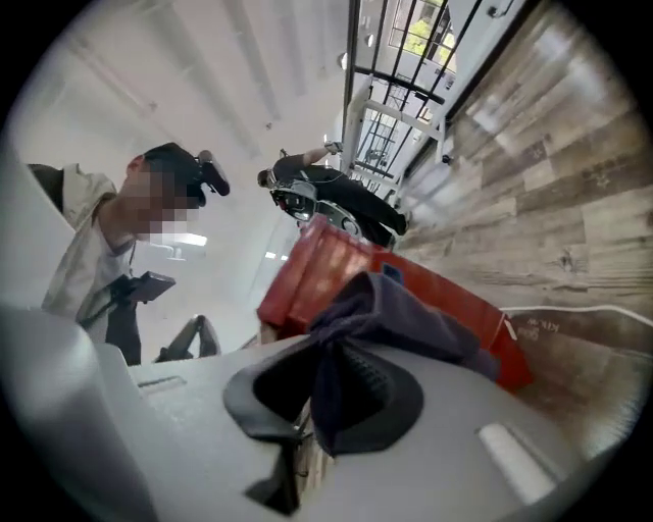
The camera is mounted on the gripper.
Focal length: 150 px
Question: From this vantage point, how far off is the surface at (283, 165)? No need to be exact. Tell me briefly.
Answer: 46 inches or so.

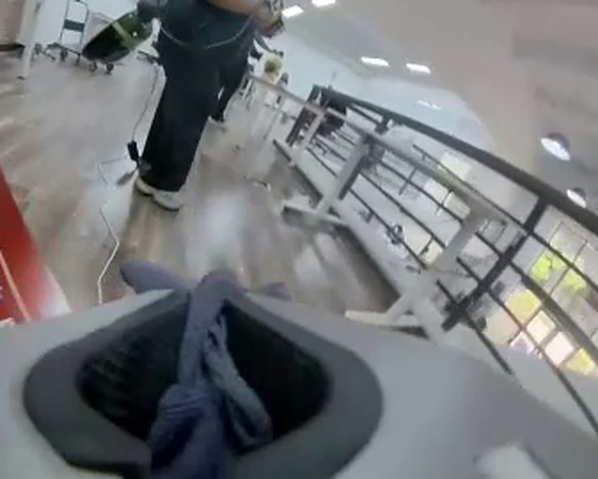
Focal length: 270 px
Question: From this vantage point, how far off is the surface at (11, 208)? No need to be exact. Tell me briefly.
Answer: 6 inches or so.

